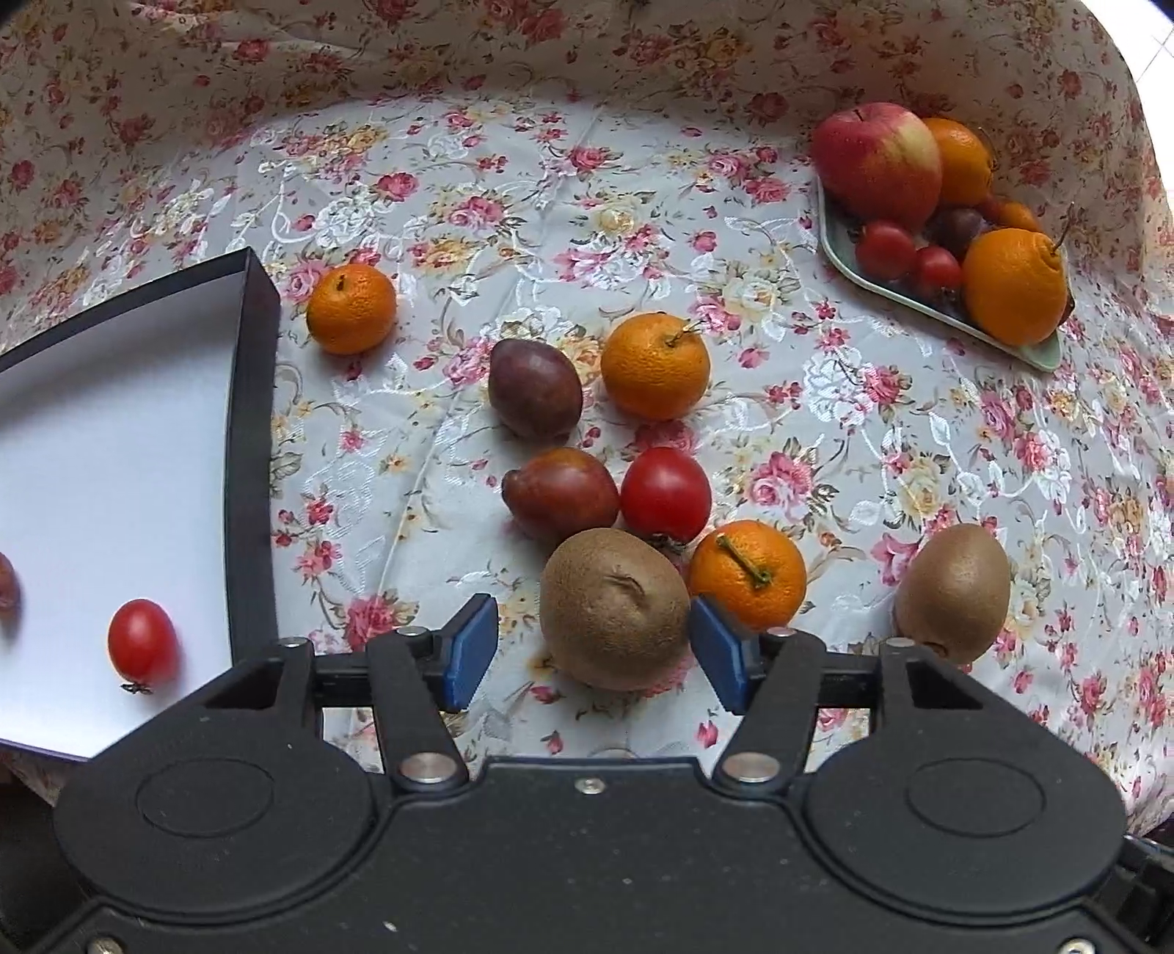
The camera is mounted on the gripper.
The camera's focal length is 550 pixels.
Let's figure out how wide the mandarin at 654,362 is. Answer in inches.
Answer:
~1.7 inches.
Judging by the image, how wide do you think the small glossy red tomato at 666,498 is? Answer in inches.
Answer:
~1.3 inches.
Okay, the brown kiwi at 613,604 versus the small glossy red tomato at 666,498: which one's closer to the camera?
Answer:
The brown kiwi.
